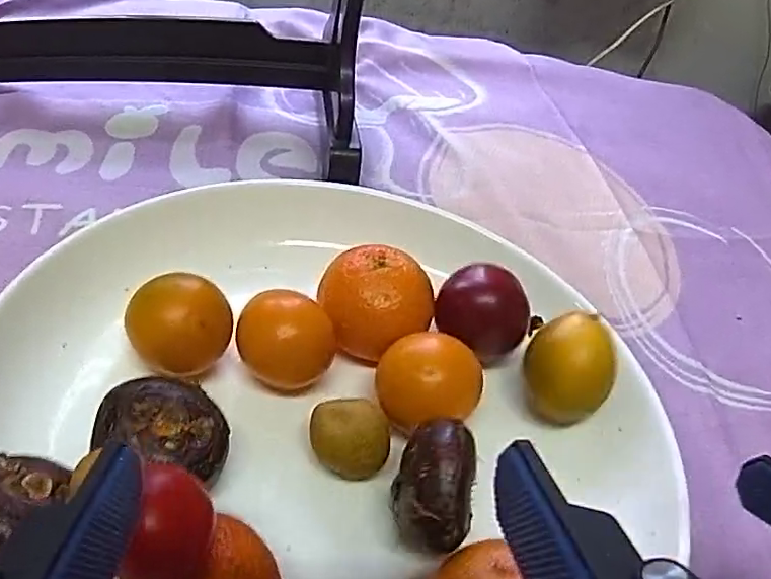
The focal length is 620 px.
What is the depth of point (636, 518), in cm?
19.0
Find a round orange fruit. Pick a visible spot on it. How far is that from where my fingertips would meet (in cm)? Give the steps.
Where the fingertips would meet: pixel (315, 458), depth ≈ 13.1 cm
Round orange fruit: pixel (373, 293), depth ≈ 22.8 cm
Ahead = object depth - fingertip depth = 22.8 - 13.1 = 9.7 cm
Right of the fingertips ≈ 2.1 cm
Down from the fingertips ≈ -3.6 cm
Total distance = sqrt(ahead^2 + right^2 + down^2) = sqrt(9.7^2 + 2.1^2 + (-3.6)^2) = 10.6 cm
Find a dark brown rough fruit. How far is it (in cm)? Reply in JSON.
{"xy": [435, 477], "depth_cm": 16.9}
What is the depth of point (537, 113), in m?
0.402
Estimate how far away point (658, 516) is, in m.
0.184
